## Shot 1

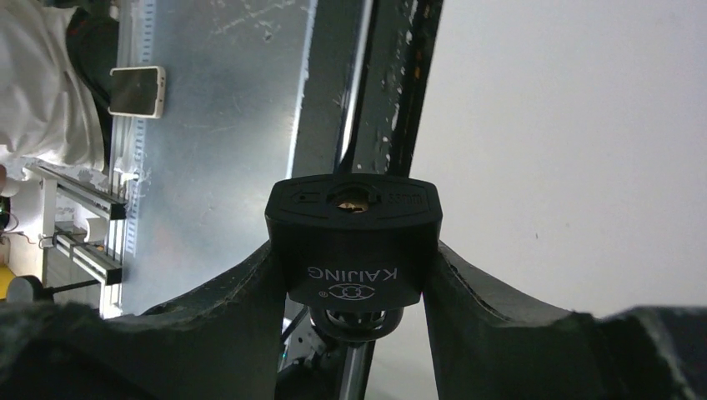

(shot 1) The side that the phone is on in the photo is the left.
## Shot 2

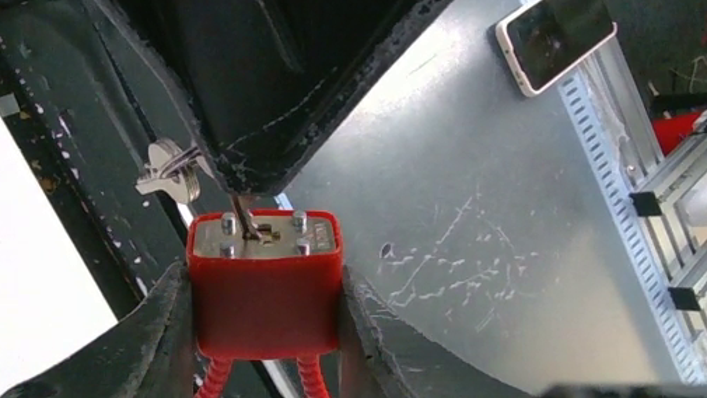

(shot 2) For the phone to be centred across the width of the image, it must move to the left.
